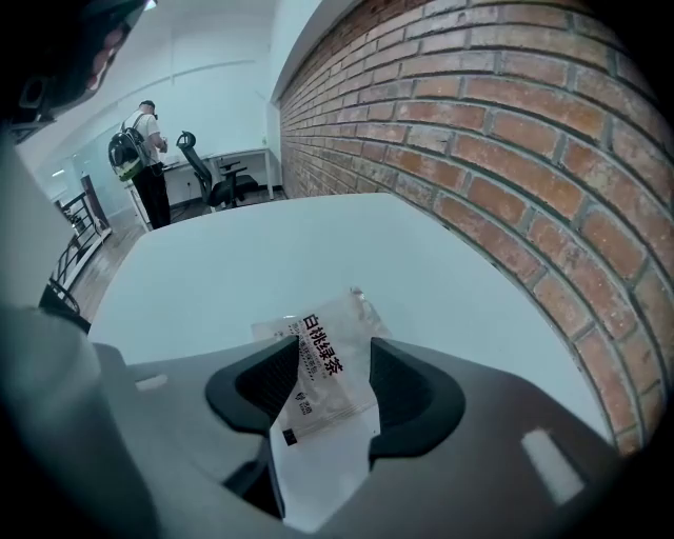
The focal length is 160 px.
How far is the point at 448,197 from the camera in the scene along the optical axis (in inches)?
10.01

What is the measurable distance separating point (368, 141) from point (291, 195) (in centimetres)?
157.3

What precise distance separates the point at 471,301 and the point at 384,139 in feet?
1.404

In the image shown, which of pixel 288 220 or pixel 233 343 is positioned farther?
pixel 288 220

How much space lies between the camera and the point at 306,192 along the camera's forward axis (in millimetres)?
1130

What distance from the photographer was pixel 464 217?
0.234 meters

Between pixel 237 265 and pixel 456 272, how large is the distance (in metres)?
0.275

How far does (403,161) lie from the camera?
1.056 feet

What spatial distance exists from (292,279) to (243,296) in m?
0.049

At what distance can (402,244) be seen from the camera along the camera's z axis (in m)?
0.217

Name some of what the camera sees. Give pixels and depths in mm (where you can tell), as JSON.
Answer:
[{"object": "backpack", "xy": [140, 158]}, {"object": "office chair", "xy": [205, 174], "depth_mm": 1099}]

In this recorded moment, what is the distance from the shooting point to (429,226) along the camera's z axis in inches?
10.62

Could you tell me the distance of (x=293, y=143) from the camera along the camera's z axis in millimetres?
1215

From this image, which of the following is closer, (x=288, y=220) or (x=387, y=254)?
(x=387, y=254)

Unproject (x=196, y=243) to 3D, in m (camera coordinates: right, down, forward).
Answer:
(-0.200, -0.030, 0.183)

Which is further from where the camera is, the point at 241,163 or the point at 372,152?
the point at 241,163

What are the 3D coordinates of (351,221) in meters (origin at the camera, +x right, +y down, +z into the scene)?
(0.024, -0.071, 0.252)

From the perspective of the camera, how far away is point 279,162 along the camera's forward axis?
2109 mm
